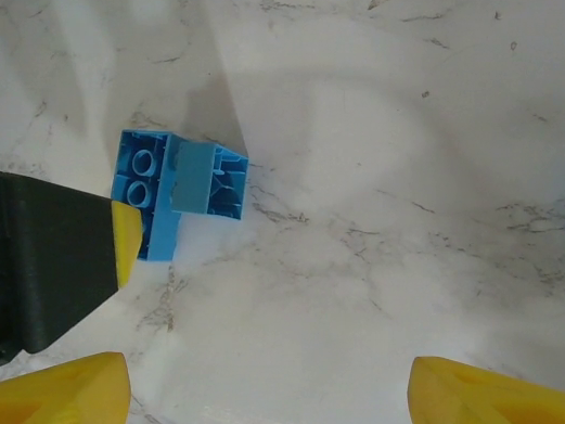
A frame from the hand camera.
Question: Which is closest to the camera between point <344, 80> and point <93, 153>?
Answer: Point <344, 80>

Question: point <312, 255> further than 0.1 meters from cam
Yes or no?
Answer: Yes

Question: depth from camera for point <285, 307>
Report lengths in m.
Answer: 0.197 meters

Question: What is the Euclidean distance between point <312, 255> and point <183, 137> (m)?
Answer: 0.097 meters

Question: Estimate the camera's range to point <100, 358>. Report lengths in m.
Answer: 0.084 meters

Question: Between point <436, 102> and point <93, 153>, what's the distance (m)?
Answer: 0.194 meters

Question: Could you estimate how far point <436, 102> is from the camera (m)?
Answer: 0.181 meters

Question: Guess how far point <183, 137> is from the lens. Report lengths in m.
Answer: 0.229 meters

